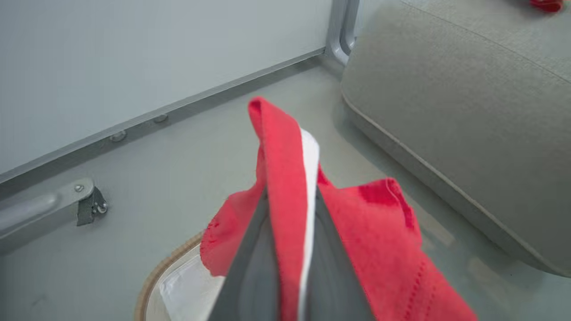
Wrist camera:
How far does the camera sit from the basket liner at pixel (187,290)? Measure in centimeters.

28.7 cm

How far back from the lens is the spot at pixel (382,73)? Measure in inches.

15.4 in

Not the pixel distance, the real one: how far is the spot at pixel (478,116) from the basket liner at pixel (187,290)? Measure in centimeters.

47.5 cm

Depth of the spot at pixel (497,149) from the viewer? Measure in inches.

11.8 in

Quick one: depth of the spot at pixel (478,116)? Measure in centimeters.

30.3 cm

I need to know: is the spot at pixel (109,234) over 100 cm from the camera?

No

